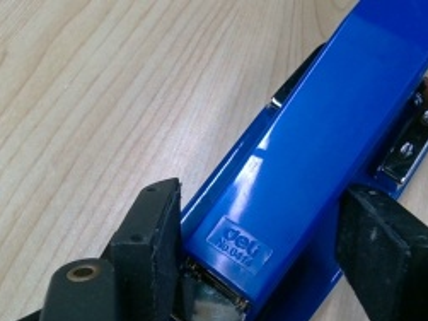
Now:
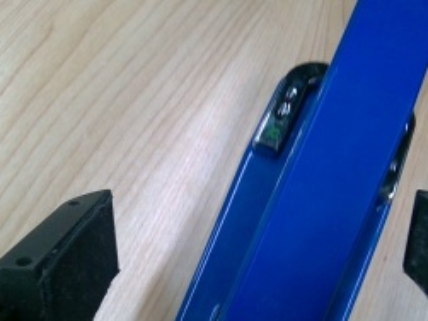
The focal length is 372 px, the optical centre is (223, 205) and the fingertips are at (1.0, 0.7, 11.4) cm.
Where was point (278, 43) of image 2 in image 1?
[252, 49]
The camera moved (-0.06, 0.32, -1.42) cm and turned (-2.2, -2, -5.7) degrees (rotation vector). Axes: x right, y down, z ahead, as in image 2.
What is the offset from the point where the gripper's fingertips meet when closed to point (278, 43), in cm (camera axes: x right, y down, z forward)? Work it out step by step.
Same point in image 1: (252, 49)
Lens distortion: small
Without the rotation = (252, 49) rotated by (2.2, 2, 5.7) degrees = (282, 36)
Shift in y = 36 - 43 = -7 px, too small to triangulate
Estimated depth ≈ 17.2 cm
Right of the camera = (x - centre x) × depth / focal length = (278 - 223) × 17.2 / 372 = 2.5 cm
Down from the camera = (y - centre y) × depth / focal length = (43 - 205) × 17.2 / 372 = -7.5 cm
Offset = (right, down, depth) - fingertips = (2.5, -7.5, 17.2) - (1.0, 0.7, 11.4) = (1.5, -8.2, 5.8) cm
Would closing now pinch that exact spot? no
